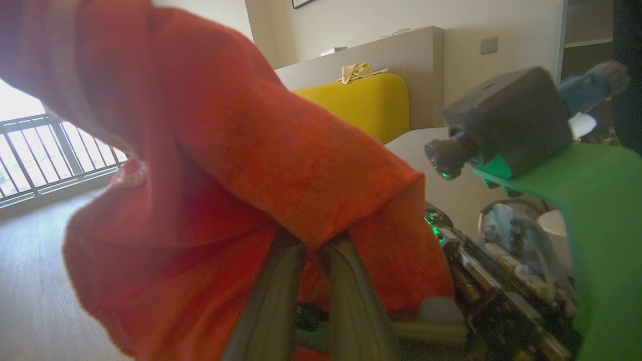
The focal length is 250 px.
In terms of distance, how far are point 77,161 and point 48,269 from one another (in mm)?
2192

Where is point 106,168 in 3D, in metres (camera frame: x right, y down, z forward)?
(-2.626, -0.057, 2.966)

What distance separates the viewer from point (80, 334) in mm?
808

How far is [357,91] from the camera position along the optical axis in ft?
4.744

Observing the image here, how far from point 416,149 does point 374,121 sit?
565mm

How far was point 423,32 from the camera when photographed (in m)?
1.436

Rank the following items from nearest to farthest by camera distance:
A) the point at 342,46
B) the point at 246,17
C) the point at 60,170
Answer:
the point at 342,46 < the point at 246,17 < the point at 60,170

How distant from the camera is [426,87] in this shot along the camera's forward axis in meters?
1.525

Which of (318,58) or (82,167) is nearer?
(318,58)

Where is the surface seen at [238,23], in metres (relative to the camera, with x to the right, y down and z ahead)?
(-0.785, -1.452, 2.367)

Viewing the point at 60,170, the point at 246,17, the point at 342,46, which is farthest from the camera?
the point at 60,170

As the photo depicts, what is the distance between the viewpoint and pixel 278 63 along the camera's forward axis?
2.594 metres

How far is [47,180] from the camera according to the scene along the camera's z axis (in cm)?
259.1

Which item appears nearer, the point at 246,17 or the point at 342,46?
the point at 342,46

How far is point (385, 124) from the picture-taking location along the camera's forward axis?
138.7 centimetres

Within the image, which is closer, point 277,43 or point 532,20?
point 532,20

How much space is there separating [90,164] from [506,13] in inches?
166.07

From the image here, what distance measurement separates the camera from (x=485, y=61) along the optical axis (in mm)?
1491

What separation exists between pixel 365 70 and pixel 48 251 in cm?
230.2

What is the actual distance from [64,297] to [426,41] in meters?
2.237

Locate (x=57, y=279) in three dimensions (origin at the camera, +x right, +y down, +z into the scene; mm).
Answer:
(-1299, 531, 1149)

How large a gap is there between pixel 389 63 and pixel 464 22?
0.504 metres

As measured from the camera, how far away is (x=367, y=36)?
1911 mm
